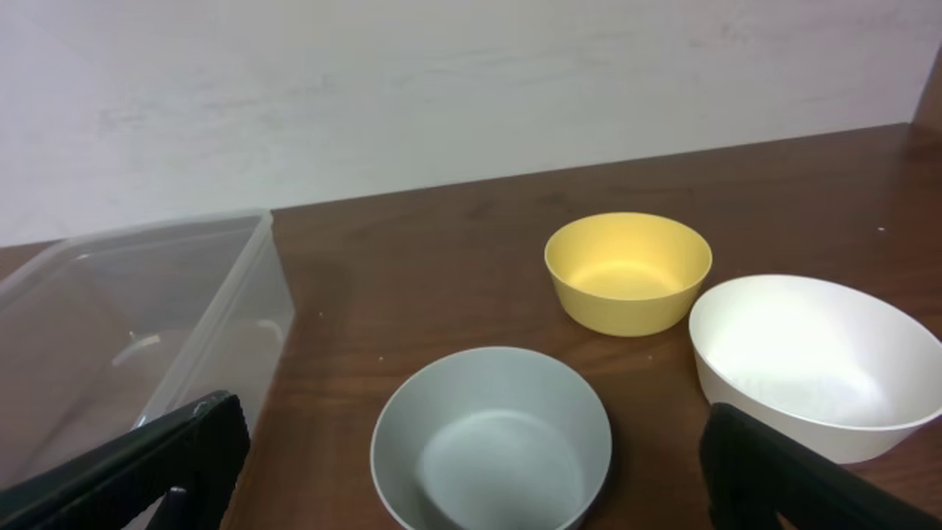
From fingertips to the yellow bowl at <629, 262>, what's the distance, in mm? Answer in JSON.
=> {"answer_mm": 338}
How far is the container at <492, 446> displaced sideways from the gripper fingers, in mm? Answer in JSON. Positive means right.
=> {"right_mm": 14}
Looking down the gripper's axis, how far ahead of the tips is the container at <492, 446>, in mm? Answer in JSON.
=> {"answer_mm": 139}
